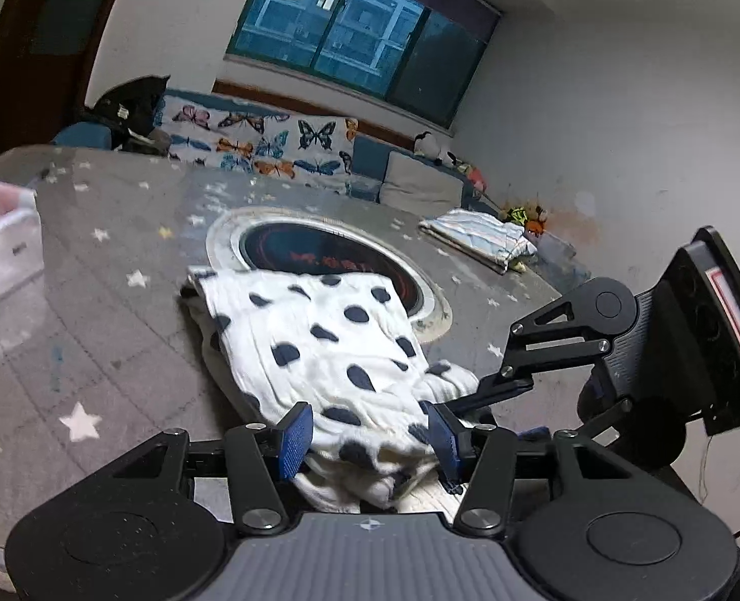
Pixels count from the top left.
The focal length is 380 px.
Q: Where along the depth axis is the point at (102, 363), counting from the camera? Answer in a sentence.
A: In this image, the depth of the point at (102, 363) is roughly 0.20 metres.
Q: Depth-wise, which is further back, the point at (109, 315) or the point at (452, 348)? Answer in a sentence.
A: Of the point at (109, 315) and the point at (452, 348), the one farther from the camera is the point at (452, 348).
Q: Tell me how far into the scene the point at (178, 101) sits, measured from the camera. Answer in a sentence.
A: Looking through the camera, the point at (178, 101) is about 1.61 metres away.
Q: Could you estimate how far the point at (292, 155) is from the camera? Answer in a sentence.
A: In camera coordinates, the point at (292, 155) has a depth of 1.95 metres.
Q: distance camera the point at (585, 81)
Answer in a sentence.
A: The distance between the lens and the point at (585, 81) is 2.03 metres.
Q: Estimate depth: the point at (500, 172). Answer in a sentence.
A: The point at (500, 172) appears at a camera distance of 2.69 metres.
